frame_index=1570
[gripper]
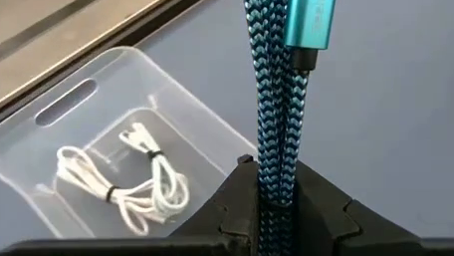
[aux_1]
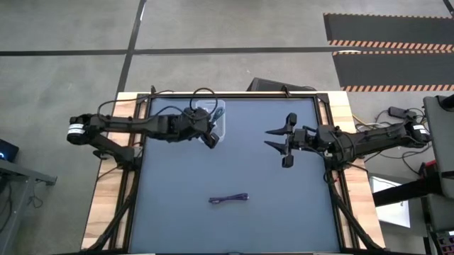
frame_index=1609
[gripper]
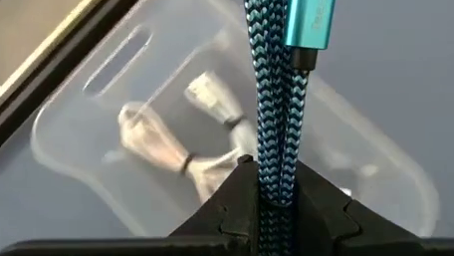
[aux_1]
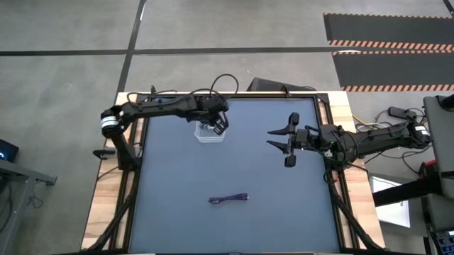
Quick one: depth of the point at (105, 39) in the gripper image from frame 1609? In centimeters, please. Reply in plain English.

The distance from the camera to the point at (105, 39) in the gripper image from frame 1609 is 30.6 centimeters.

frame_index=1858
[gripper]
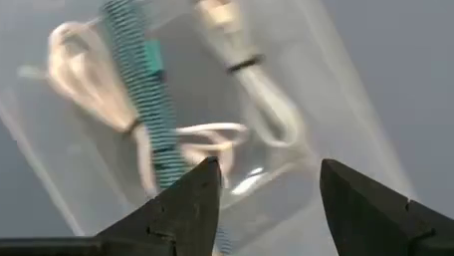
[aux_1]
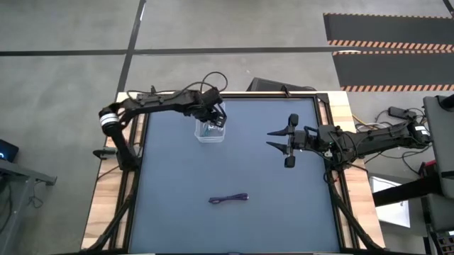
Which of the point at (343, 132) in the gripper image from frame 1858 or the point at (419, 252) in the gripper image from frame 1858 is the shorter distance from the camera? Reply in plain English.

Comparing the point at (343, 132) in the gripper image from frame 1858 and the point at (419, 252) in the gripper image from frame 1858, the smaller distance from the camera belongs to the point at (419, 252) in the gripper image from frame 1858.

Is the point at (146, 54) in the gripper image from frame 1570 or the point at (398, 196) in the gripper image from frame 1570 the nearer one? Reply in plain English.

In the comparison between the point at (146, 54) in the gripper image from frame 1570 and the point at (398, 196) in the gripper image from frame 1570, the closer to the camera is the point at (398, 196) in the gripper image from frame 1570.

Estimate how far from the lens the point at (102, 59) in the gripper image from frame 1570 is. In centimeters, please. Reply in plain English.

The point at (102, 59) in the gripper image from frame 1570 lies at roughly 39.9 centimeters from the camera.

